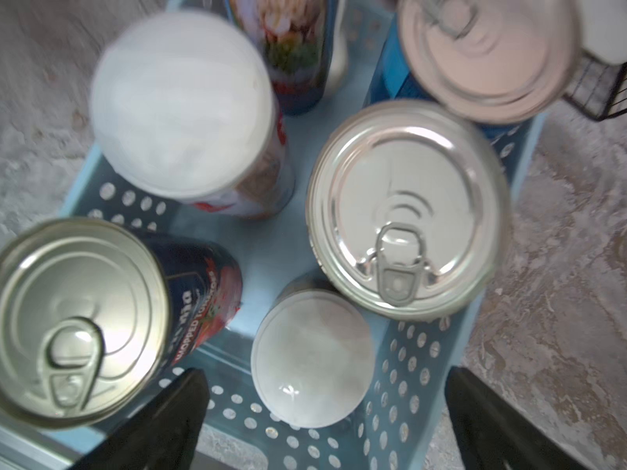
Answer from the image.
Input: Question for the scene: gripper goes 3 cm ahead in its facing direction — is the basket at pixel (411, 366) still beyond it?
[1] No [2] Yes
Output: [2] Yes
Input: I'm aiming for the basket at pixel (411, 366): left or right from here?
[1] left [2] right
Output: [2] right
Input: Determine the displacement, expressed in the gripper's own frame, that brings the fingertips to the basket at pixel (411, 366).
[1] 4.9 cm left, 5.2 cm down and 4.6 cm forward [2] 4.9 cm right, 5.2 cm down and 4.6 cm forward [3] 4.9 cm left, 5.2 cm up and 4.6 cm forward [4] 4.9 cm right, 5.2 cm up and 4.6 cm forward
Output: [2] 4.9 cm right, 5.2 cm down and 4.6 cm forward
